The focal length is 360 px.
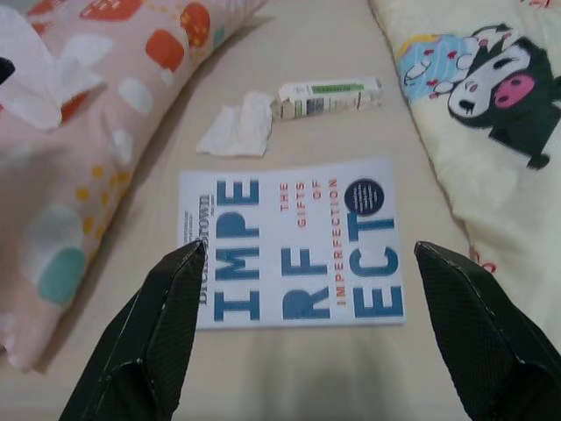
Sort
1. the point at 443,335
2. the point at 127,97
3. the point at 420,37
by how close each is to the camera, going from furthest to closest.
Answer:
the point at 420,37, the point at 127,97, the point at 443,335

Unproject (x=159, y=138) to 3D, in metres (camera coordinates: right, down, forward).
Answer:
(-0.167, -0.093, 0.482)

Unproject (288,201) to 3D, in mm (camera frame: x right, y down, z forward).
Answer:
(6, -5, 344)

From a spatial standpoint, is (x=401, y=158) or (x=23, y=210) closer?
(x=23, y=210)

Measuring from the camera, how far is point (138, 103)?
1.363 feet

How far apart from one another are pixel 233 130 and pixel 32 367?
1.093 ft

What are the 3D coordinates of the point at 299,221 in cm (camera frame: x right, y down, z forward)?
(1.6, 1.4, 33.7)

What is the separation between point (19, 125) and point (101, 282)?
0.17 m

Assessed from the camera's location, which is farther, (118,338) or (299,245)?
(299,245)

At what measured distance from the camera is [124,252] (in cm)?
38.4

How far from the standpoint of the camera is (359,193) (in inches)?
13.07

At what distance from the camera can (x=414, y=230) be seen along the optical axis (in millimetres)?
365

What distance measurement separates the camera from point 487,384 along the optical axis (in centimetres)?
7.2

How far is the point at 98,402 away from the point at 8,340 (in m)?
0.35

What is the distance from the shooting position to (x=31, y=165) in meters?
0.34

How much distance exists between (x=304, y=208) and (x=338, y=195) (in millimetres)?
35

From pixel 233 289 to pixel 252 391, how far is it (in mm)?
86

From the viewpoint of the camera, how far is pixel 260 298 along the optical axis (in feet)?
1.05

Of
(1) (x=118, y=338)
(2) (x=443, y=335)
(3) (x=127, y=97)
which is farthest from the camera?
(3) (x=127, y=97)

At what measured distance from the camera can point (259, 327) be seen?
31.4 centimetres

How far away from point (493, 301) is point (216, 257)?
0.28 metres

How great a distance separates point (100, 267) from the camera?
1.233 ft

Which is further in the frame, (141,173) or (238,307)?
(141,173)
